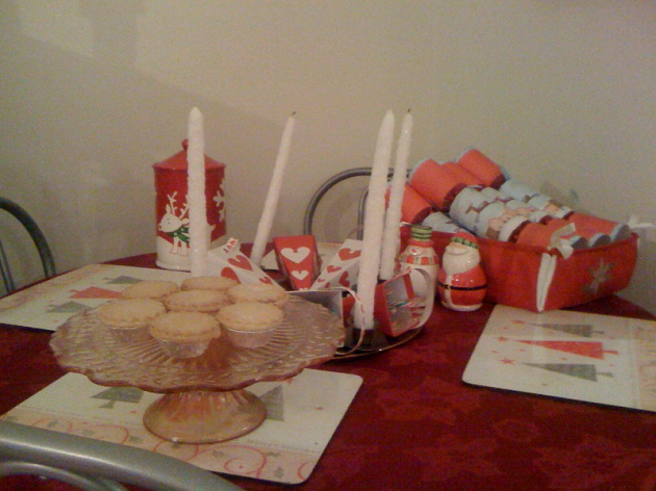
<question>Give me the width of the white taper candle at pixel x=375, y=223, please. (in millimetres) Just the number.</question>
<answer>19</answer>
<question>How much does the pastry crust at pixel x=184, y=327 measure along its longest side? (in millimetres) Just the number.</question>
<answer>67</answer>
<question>What is the distance between the camera and the white taper candle at pixel x=375, y=223? (in millimetres) Just the number.</question>
<answer>995</answer>
